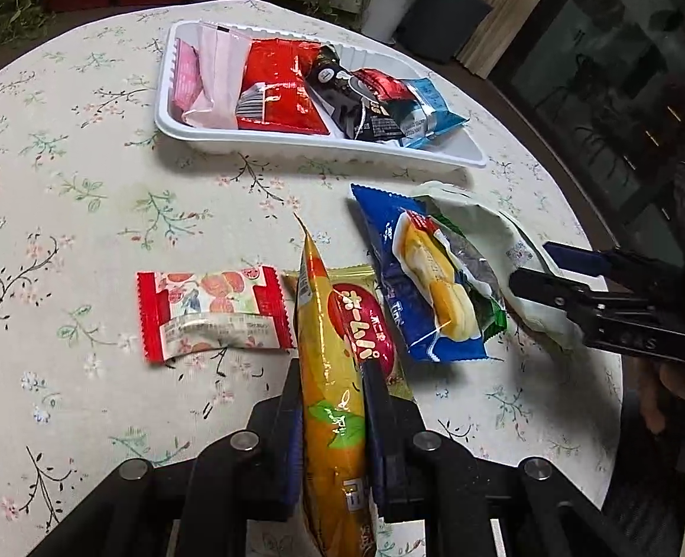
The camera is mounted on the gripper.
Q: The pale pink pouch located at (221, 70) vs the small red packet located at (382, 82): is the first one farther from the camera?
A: No.
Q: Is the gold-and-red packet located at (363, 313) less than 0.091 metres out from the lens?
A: No.
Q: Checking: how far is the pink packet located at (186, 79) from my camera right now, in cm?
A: About 21.8 centimetres.
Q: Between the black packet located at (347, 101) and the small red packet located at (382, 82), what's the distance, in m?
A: About 0.040 metres.
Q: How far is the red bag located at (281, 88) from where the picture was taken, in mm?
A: About 248 millimetres.
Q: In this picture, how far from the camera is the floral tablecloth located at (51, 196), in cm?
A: About 16.6 centimetres.
